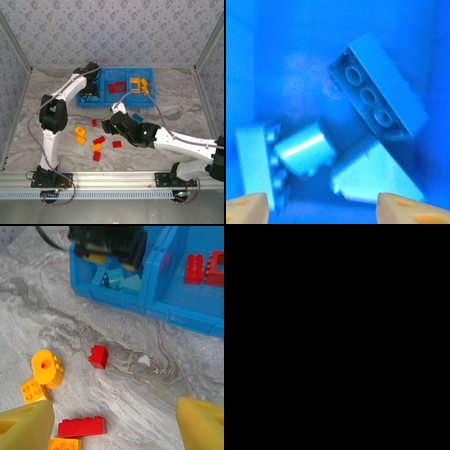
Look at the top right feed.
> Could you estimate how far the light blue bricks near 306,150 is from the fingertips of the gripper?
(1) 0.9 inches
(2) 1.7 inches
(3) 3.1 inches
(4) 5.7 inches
(2) 1.7 inches
